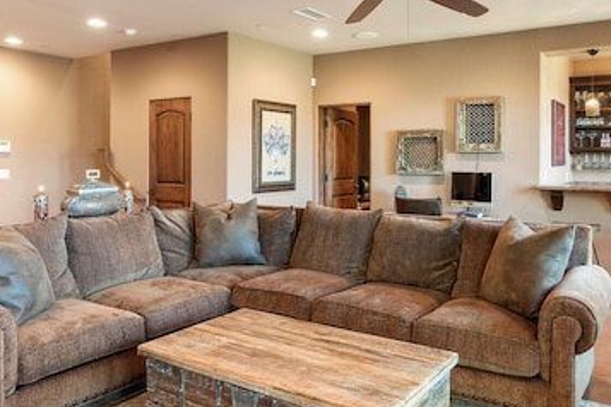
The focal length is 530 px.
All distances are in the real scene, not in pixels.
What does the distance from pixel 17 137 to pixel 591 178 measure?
7.43 metres

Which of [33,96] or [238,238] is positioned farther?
[33,96]

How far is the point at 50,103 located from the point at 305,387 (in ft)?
21.9

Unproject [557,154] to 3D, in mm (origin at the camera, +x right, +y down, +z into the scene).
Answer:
(2984, -577, 6005)

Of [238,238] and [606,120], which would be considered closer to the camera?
[238,238]

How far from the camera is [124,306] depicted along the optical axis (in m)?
3.21

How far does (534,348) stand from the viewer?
8.05 feet

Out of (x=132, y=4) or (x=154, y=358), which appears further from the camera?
(x=132, y=4)

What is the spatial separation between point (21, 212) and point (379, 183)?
4.55 m

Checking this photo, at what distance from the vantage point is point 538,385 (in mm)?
2466

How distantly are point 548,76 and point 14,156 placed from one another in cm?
655

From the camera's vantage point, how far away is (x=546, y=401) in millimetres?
2439

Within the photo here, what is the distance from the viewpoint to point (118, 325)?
116 inches

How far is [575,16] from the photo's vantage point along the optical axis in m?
4.70

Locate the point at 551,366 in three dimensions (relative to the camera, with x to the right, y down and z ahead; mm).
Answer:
(1150, 758, 2414)

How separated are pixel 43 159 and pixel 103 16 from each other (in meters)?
2.95

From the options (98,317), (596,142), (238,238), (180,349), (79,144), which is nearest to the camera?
(180,349)

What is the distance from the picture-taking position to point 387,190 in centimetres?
648

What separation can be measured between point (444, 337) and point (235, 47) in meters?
4.21

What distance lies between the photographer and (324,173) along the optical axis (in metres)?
7.12

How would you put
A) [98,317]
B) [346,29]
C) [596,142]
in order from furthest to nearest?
[596,142] > [346,29] > [98,317]

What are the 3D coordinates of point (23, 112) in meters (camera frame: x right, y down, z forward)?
(-3.54, -1.18, 7.15)

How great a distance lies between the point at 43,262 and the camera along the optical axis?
10.4ft
